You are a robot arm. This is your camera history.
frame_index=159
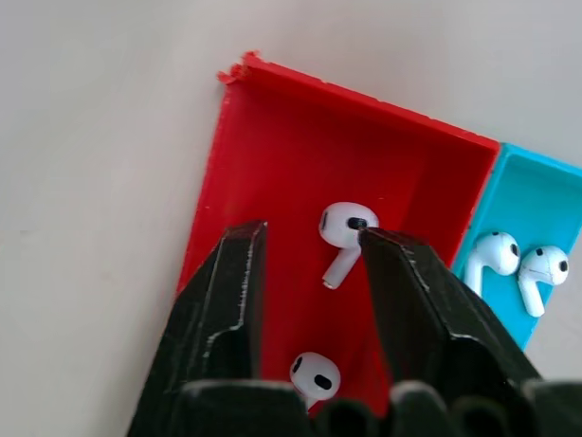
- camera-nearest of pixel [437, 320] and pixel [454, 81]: pixel [437, 320]
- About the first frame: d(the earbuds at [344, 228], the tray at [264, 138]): 39 mm
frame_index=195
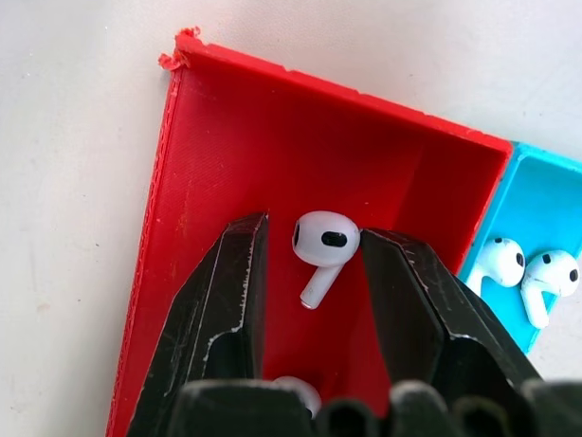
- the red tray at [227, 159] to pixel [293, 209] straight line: 23 mm
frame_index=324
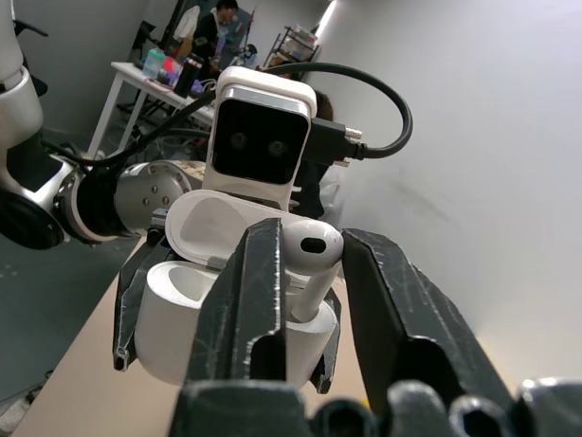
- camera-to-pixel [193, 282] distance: 119 mm
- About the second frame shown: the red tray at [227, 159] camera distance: 101 mm
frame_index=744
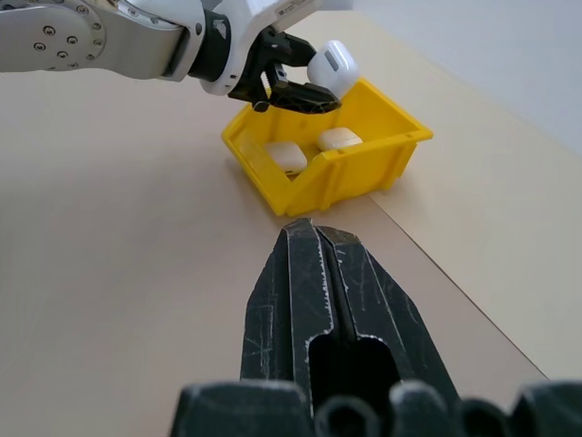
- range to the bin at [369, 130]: 435 mm
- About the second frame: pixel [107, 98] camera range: 94 mm
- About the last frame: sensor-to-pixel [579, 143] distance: 546 mm
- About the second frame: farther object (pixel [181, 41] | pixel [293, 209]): pixel [293, 209]
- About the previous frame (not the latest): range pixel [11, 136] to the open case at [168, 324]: 250 mm
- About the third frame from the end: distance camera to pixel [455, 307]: 66 mm
